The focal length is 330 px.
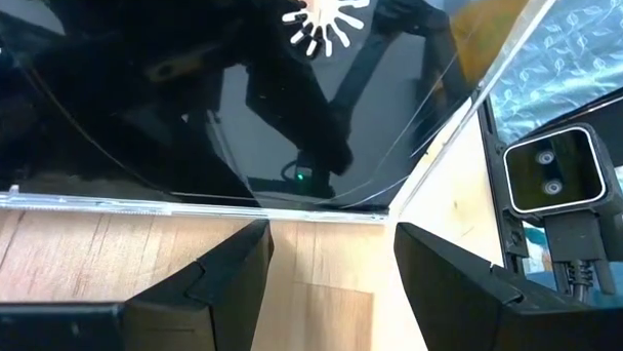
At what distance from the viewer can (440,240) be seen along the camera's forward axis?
0.090m

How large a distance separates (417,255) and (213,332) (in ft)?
0.188

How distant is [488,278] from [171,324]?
61mm

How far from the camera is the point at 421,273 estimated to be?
0.088 metres

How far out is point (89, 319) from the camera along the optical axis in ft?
0.108

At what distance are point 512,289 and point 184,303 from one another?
62 mm

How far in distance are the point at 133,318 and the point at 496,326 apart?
2.41 inches

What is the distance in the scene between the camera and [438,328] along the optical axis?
0.266ft

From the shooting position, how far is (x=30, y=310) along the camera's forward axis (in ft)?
0.108

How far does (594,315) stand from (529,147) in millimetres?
198

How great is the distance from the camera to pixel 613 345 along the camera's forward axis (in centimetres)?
4.2

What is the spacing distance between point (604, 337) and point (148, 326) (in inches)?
2.22

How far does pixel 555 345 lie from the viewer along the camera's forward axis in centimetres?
4.9

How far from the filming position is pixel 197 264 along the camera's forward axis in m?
0.072

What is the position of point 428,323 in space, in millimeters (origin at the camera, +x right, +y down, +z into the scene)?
(30, 39, 86)

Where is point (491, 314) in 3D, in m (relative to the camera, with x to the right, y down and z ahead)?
(0.034, 0.027, 0.063)

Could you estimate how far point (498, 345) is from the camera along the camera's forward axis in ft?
0.200

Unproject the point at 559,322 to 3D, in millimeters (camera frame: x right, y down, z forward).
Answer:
(37, 22, 49)
